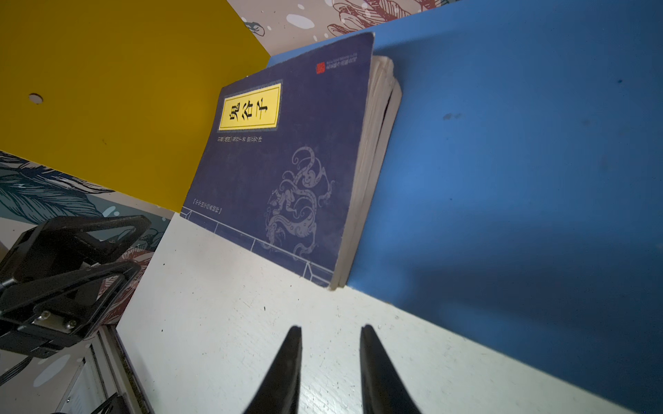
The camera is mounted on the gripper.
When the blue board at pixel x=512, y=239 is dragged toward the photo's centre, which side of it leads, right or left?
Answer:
left
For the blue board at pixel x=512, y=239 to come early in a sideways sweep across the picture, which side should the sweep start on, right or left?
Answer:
right
